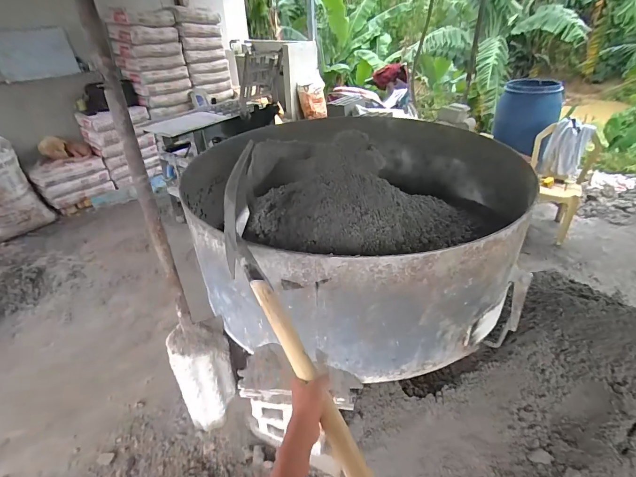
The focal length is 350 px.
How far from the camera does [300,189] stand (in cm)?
103.9

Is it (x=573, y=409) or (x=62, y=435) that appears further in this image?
(x=62, y=435)

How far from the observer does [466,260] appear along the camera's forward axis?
92.3 centimetres

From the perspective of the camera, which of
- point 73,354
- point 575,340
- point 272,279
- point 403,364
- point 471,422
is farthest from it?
point 73,354

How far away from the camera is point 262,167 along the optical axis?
4.784 ft

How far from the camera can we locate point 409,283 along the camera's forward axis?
0.916m

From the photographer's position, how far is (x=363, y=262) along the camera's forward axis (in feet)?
2.883

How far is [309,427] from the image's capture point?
0.483 metres

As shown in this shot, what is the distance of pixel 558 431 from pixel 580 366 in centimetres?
29.6

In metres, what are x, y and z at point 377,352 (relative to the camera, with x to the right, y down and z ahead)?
(0.182, 0.349, 1.074)

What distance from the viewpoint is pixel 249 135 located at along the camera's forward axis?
1637 millimetres

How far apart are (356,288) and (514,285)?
67.4 centimetres

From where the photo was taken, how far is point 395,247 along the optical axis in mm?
1022

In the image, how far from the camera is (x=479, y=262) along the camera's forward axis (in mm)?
963

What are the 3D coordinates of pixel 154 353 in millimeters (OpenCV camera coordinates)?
(-891, 625, 1909)

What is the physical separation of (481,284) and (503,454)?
62.5 cm

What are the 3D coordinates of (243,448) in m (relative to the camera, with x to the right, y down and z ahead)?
(-0.305, 0.862, 1.438)

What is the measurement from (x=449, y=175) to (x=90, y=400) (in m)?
2.096

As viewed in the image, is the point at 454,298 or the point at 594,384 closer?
the point at 454,298

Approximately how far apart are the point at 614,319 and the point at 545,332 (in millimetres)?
240

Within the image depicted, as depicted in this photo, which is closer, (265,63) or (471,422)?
(471,422)

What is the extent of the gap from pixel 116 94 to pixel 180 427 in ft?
4.548

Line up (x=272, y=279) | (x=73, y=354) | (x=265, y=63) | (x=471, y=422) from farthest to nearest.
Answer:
1. (x=265, y=63)
2. (x=73, y=354)
3. (x=471, y=422)
4. (x=272, y=279)
